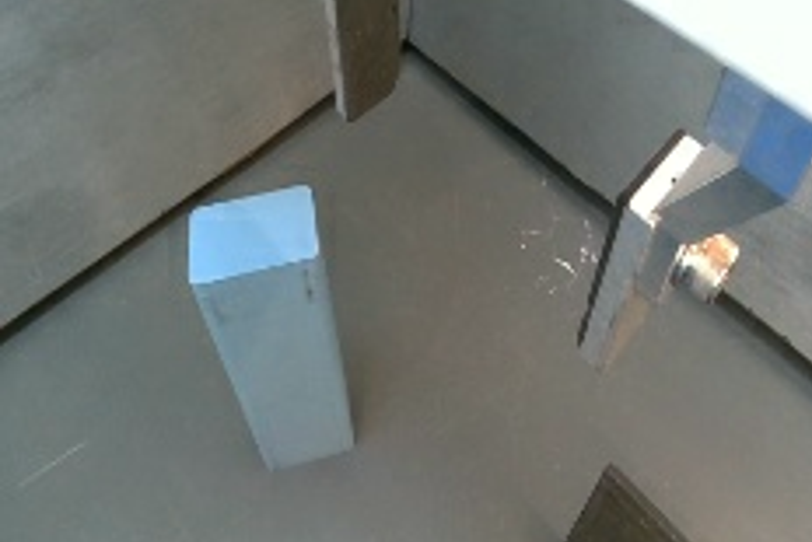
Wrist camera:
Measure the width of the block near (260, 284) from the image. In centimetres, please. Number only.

4

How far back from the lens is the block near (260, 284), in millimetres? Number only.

175

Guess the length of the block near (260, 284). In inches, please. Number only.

4

